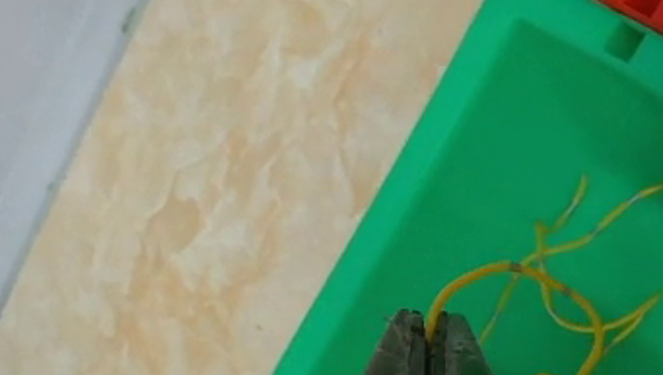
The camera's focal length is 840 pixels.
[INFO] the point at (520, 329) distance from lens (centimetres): 24.6
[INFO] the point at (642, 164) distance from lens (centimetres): 22.8
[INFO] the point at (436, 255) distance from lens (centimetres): 20.3
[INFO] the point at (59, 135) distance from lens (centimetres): 43.0
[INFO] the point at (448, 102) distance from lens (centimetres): 18.6
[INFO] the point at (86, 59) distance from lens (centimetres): 42.1
